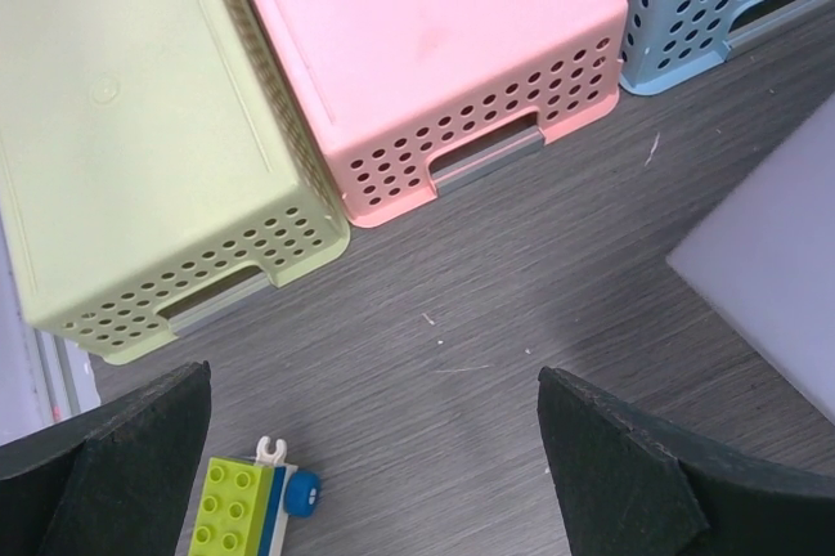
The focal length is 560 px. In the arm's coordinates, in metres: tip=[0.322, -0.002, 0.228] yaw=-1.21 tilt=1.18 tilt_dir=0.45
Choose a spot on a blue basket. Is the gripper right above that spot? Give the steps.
Blue basket: pixel (683, 32)
Where the gripper would land: (452, 438)
Offset right in the image ≈ 0.157 m
Offset up in the image ≈ 0.239 m
Image right, in the arm's axes = (cos(yaw), sin(yaw)) = (cos(-1.21), sin(-1.21)) = (0.353, -0.936)
Image up, in the arm's axes = (-sin(yaw), cos(yaw)) = (0.936, 0.353)
Move = offset right * image right + offset up * image up = 0.157 * (0.353, -0.936) + 0.239 * (0.936, 0.353) = (0.279, -0.063) m
Target = tip + move = (0.322, -0.002) + (0.279, -0.063) = (0.601, -0.065) m
Length of the move = sqrt(0.279^2 + (-0.063)^2) = 0.286 m
Lined up (within 0.02 m)? 0.286 >= 0.02, so no
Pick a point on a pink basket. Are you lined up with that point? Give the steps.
Pink basket: pixel (417, 74)
Where the gripper would land: (452, 438)
Offset right in the image ≈ -0.004 m
Offset up in the image ≈ 0.199 m
Image right, in the arm's axes = (cos(yaw), sin(yaw)) = (cos(-1.21), sin(-1.21)) = (0.353, -0.936)
Image up, in the arm's axes = (-sin(yaw), cos(yaw)) = (0.936, 0.353)
Move = offset right * image right + offset up * image up = -0.004 * (0.353, -0.936) + 0.199 * (0.936, 0.353) = (0.185, 0.074) m
Target = tip + move = (0.322, -0.002) + (0.185, 0.074) = (0.507, 0.072) m
Length of the move = sqrt(0.185^2 + 0.074^2) = 0.199 m
Lined up (within 0.02 m)? 0.199 >= 0.02, so no
